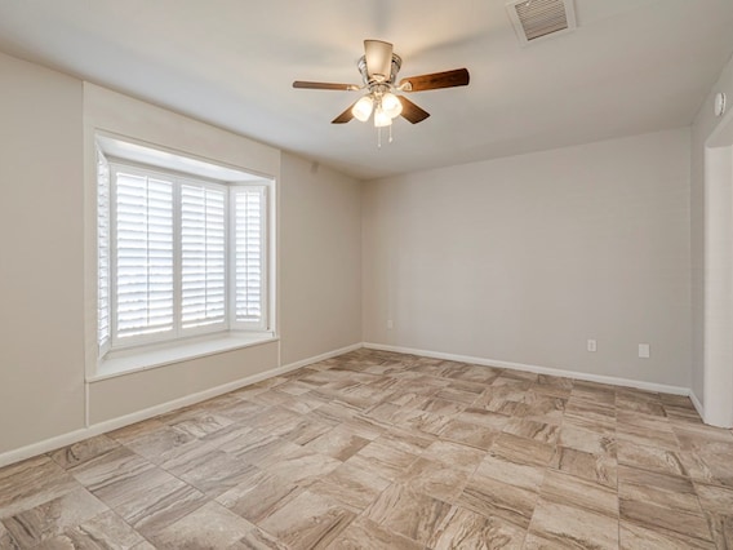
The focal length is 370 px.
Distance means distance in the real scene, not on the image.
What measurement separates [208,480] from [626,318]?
168 inches

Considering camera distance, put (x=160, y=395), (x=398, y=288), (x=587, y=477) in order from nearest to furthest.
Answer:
(x=587, y=477) < (x=160, y=395) < (x=398, y=288)

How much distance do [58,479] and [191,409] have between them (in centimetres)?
115

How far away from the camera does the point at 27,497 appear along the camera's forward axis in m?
2.02

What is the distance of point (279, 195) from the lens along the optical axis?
437 cm

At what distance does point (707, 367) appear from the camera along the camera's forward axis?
124 inches

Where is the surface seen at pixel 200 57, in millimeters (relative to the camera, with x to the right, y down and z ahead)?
(-1100, -1437, 2396)

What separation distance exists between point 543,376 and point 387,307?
2.28 metres

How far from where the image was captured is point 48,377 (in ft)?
8.23

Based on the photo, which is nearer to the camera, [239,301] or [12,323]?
[12,323]

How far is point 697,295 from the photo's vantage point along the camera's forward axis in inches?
140

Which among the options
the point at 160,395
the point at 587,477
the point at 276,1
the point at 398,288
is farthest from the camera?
the point at 398,288

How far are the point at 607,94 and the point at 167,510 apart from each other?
419cm

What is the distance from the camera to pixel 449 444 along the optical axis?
274cm

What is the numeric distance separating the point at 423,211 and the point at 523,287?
1691 mm

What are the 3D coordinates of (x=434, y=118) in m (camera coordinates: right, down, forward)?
(0.62, -1.44, 3.43)

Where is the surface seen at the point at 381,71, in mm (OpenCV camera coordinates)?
(82, -1178, 2151)

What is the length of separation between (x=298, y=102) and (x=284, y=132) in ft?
2.47

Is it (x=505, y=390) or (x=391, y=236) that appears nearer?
(x=505, y=390)

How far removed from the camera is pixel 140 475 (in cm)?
226

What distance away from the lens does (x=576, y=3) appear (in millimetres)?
1960

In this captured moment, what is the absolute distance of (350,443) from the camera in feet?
8.97

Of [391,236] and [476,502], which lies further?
[391,236]
